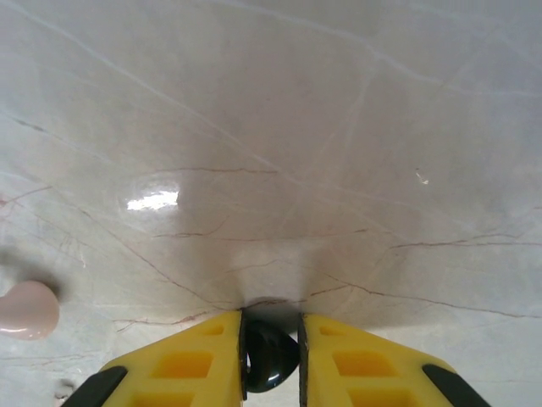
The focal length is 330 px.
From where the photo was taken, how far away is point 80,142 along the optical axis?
2.51 inches

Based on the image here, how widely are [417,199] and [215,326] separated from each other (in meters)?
0.05

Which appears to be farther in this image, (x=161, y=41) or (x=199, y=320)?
(x=199, y=320)

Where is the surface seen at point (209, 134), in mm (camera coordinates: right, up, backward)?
(-11, 13, -61)

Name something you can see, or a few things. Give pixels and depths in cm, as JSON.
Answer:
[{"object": "black earbud", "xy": [269, 360], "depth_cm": 8.6}]

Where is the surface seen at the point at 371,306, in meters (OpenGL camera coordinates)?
(0.027, -0.027, -0.086)

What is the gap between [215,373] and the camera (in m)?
0.06

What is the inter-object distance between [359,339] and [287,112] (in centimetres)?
5.0

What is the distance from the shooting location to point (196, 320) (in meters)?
0.09

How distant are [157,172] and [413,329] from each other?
0.08 meters

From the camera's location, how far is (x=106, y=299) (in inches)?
3.61

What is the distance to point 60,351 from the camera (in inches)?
4.30

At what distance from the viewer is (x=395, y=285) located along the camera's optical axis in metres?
0.08

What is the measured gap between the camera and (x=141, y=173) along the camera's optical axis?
6.7cm

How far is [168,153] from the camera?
6.4 centimetres

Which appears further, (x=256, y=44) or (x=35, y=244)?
(x=35, y=244)

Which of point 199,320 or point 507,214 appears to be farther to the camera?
point 199,320

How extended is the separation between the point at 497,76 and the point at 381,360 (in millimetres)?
56
